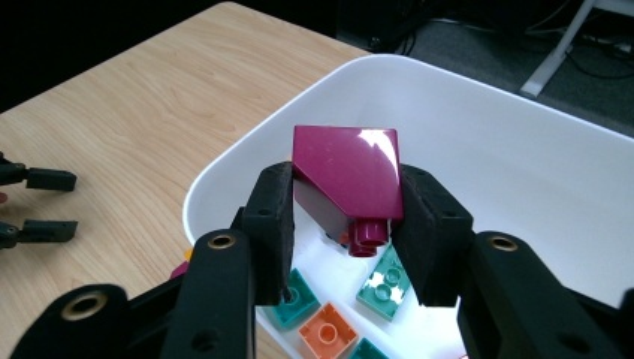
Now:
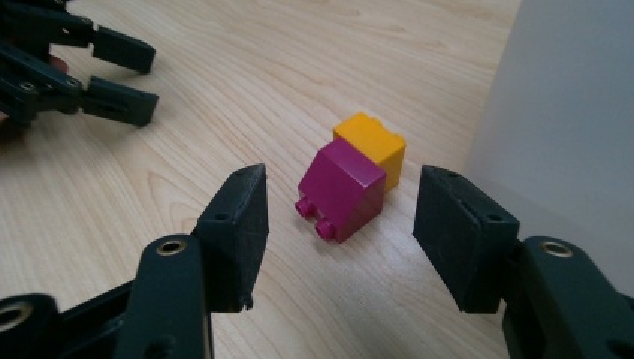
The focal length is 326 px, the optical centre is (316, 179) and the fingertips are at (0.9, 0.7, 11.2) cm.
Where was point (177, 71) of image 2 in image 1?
[95, 187]
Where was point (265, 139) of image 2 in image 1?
[154, 248]
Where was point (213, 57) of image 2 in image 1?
[123, 174]
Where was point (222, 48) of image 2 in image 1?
[130, 164]
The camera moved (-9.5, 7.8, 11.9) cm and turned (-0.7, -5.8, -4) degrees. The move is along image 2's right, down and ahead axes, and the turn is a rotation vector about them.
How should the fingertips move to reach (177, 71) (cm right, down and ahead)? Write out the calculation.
Match in image 1: (95, 187)
Lens distortion: small
With the camera's turn undone = (95, 187) rotated by (0.7, 5.8, 4) degrees = (140, 169)
Shift in y = 169 − 71 = 98 px
Pixels from centre = 169 − 179 = -10 px
Depth = (focal length × move down − pixels from centre × move ahead) / shift = (326 × 7.8 − (-10) × 11.9) / 98 = (2542.8 − (-119)) / 98 = 2661.8 / 98 = 27.2 cm
Right of the camera ≈ -11.7 cm
Down from the camera ≈ -9.1 cm
From the fingertips = (right, down, depth) − fingertips = (-11.7, -9.1, 27.2) − (0.9, 0.7, 11.2) = (-12.6, -9.8, 16.0) cm
Between the fingers? no
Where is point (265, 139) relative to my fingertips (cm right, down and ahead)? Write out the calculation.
Match in image 1: (154, 248)
Lens distortion: small
With the camera's turn undone = (154, 248) rotated by (0.7, 5.8, 4) degrees = (190, 231)
Shift in y = 231 − 139 = 92 px
Pixels from centre = 231 − 179 = 52 px
Depth = (focal length × move down − pixels from centre × move ahead) / shift = (326 × 7.8 − 52 × 11.9) / 92 = (2542.8 − 618.8) / 92 = 1924 / 92 = 20.9 cm
Right of the camera = (x − centre x) × depth / focal length = (265 − 316) × 20.9 / 326 = -3.3 cm
Down from the camera = (y − centre y) × depth / focal length = (139 − 179) × 20.9 / 326 = -2.6 cm
From the fingertips = (right, down, depth) − fingertips = (-3.3, -2.6, 20.9) − (0.9, 0.7, 11.2) = (-4.2, -3.3, 9.7) cm
Between the fingers? no
